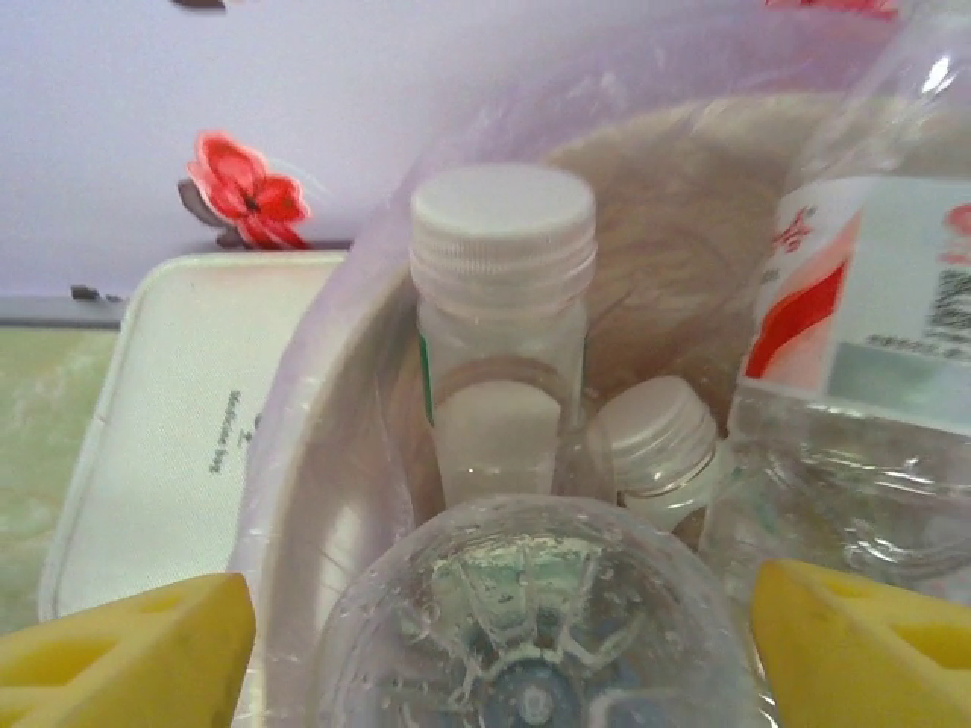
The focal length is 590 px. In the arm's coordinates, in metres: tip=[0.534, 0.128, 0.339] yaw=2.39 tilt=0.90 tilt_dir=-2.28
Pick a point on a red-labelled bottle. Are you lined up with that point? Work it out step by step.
Red-labelled bottle: at (865, 304)
Spot straight below the gripper: (527, 641)
Gap right in the picture ≈ 0.075 m
Gap up in the picture ≈ 0.055 m
Picture right, in the arm's axes = (cos(yaw), sin(yaw)) = (cos(2.39), sin(2.39)) = (-0.731, 0.683)
Picture up, in the arm's axes = (-sin(yaw), cos(yaw)) = (-0.683, -0.731)
Move = gap right × picture right + gap up × picture up = 0.075 × (-0.731, 0.683) + 0.055 × (-0.683, -0.731) = (-0.092, 0.011) m
Target = tip + move = (0.534, 0.128) + (-0.092, 0.011) = (0.442, 0.139) m
Length of the move = √((-0.092)² + 0.011²) = 0.093 m
Lined up (within 0.02 m)? 0.093 ≥ 0.02, so no
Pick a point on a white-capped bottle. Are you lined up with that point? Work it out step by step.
White-capped bottle: at (501, 304)
Spot straight below the gripper: (527, 641)
Gap right in the picture ≈ 0.001 m
Gap up in the picture ≈ 0.057 m
Picture right, in the arm's axes = (cos(yaw), sin(yaw)) = (cos(2.39), sin(2.39)) = (-0.731, 0.683)
Picture up, in the arm's axes = (-sin(yaw), cos(yaw)) = (-0.683, -0.731)
Move = gap right × picture right + gap up × picture up = 0.001 × (-0.731, 0.683) + 0.057 × (-0.683, -0.731) = (-0.040, -0.041) m
Target = tip + move = (0.534, 0.128) + (-0.040, -0.041) = (0.494, 0.087) m
Length of the move = √((-0.040)² + (-0.041)²) = 0.057 m
Lined up (within 0.02 m)? 0.057 ≥ 0.02, so no
